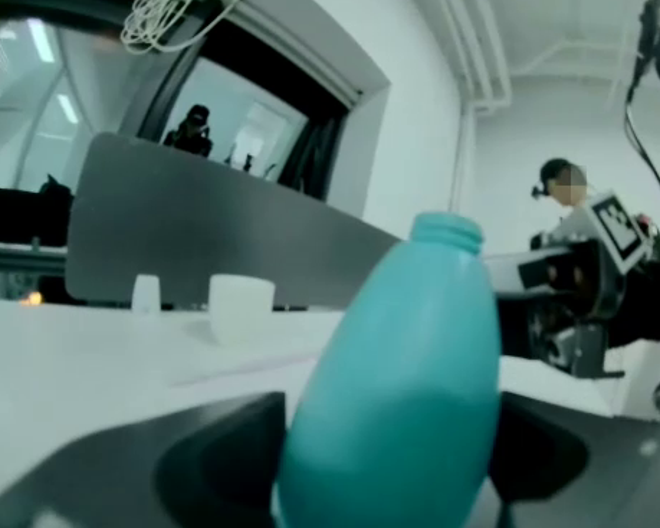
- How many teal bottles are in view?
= There is one teal bottle.
- Give the depth of the spot at (278,279) relative to the camera. Measure in inches.
= 17.4
- Find the depth of the spot at (399,393). Measure in inches.
= 1.8
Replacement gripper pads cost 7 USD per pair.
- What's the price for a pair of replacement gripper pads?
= 7 USD per pair
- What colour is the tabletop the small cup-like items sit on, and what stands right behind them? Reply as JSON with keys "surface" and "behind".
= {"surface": "white tabletop", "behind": "grey panel"}
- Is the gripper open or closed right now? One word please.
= Closed
